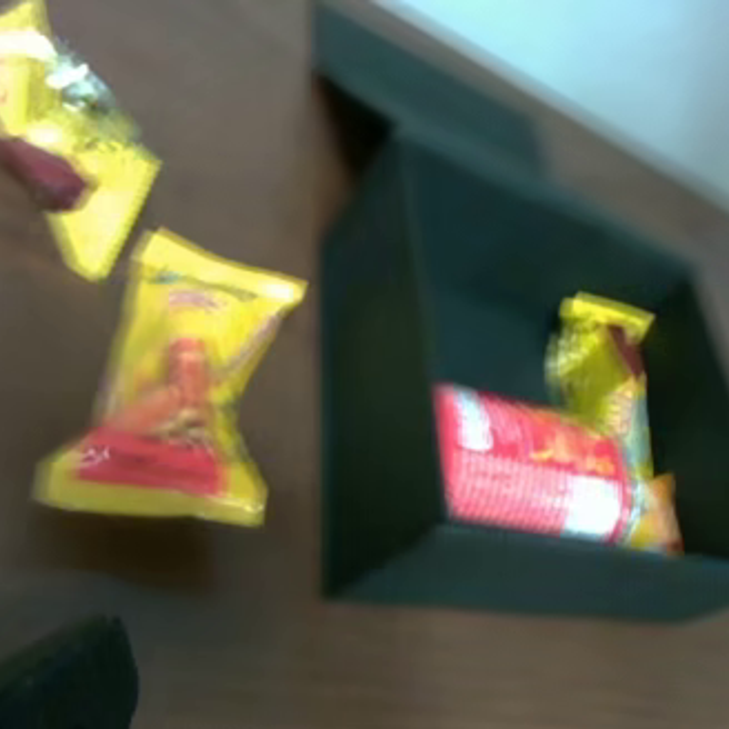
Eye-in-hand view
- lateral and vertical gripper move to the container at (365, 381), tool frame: left by 35mm, then down by 43mm
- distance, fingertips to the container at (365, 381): 191mm
